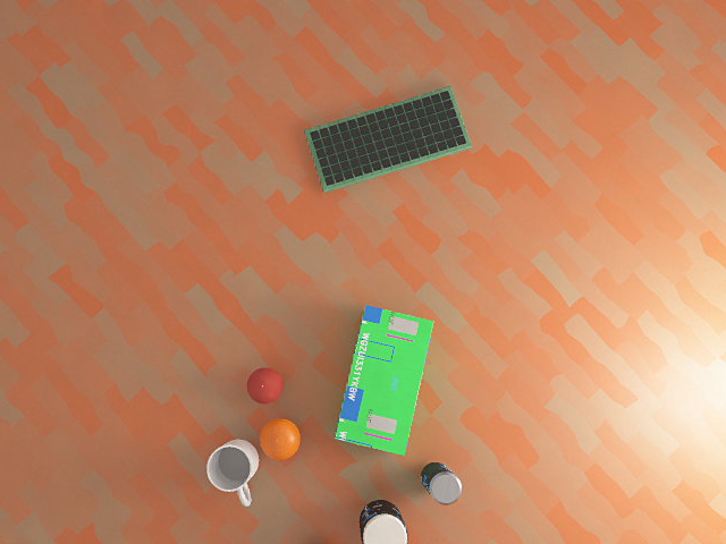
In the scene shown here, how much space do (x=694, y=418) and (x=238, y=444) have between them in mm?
831

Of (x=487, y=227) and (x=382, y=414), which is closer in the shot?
(x=382, y=414)

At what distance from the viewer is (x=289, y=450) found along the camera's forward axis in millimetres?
1218

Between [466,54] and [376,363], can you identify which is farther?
[466,54]

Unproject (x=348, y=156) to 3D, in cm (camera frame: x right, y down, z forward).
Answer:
(-2.8, -22.2, 134.0)

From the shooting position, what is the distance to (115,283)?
130.8 centimetres

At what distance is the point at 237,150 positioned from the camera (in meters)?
1.353

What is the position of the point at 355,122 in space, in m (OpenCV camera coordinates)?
(-0.015, -0.289, 1.351)

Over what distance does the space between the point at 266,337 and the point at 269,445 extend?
20.4 centimetres

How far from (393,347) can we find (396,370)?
0.132 ft

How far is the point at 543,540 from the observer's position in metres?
1.267

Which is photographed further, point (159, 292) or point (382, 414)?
point (159, 292)

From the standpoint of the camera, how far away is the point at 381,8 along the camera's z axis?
1405mm

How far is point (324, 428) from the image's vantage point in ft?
4.205

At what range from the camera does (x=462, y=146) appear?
1.353m

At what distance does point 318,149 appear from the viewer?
1.344m

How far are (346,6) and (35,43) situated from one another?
0.630 m
